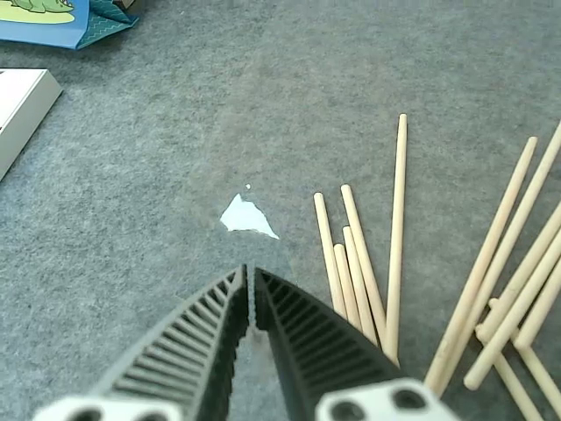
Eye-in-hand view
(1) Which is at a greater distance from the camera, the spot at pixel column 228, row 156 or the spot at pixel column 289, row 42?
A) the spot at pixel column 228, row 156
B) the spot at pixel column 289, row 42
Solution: B) the spot at pixel column 289, row 42
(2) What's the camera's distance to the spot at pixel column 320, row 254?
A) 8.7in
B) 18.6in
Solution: A) 8.7in
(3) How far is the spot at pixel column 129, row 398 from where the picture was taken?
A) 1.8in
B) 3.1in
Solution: B) 3.1in
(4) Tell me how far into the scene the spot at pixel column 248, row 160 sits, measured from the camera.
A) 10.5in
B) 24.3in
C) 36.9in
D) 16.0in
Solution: A) 10.5in
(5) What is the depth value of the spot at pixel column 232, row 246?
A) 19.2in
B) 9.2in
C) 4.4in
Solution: B) 9.2in
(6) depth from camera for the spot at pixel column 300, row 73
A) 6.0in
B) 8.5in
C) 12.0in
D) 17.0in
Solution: C) 12.0in
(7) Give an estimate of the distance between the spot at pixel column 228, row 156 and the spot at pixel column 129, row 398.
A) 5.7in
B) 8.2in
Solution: B) 8.2in
